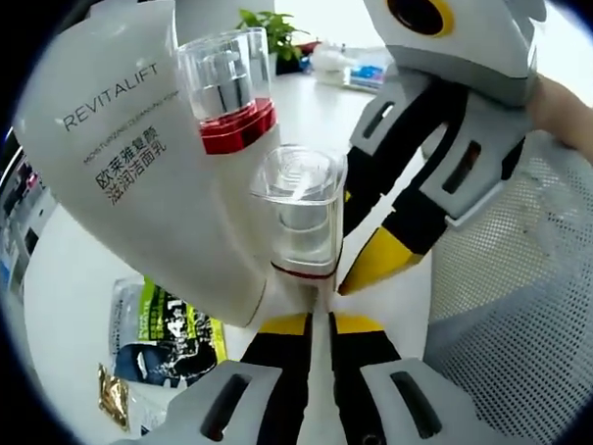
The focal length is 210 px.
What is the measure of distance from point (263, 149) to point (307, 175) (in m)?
0.030

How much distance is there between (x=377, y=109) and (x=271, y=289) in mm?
147

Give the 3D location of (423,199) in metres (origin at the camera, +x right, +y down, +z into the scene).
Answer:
(0.052, -0.010, 0.073)

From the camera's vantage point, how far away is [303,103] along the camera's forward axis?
0.445m

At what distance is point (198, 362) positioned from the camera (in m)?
0.121

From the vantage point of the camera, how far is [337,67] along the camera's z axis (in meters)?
0.523

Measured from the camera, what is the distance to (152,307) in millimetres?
152

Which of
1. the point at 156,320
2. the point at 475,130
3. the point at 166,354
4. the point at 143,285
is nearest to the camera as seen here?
the point at 475,130

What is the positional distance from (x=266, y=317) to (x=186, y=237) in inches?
4.26

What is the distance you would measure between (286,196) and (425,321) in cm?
14.7

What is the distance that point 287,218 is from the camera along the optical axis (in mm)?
65

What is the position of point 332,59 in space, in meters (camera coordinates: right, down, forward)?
(0.102, -0.515, 0.499)

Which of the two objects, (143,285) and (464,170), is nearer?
(464,170)

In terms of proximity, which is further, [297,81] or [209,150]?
[297,81]

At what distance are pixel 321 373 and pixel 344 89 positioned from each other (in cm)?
67.0

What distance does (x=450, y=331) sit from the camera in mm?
114

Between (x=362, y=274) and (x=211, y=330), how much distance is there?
125 millimetres

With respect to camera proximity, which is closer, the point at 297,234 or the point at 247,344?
the point at 297,234

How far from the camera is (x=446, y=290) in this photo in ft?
0.442

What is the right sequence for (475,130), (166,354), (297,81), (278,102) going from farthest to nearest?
(297,81)
(278,102)
(166,354)
(475,130)

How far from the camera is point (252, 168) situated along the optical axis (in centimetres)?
8.1

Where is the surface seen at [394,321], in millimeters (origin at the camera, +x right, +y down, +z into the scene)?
(72, 75, 131)

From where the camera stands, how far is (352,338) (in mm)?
72
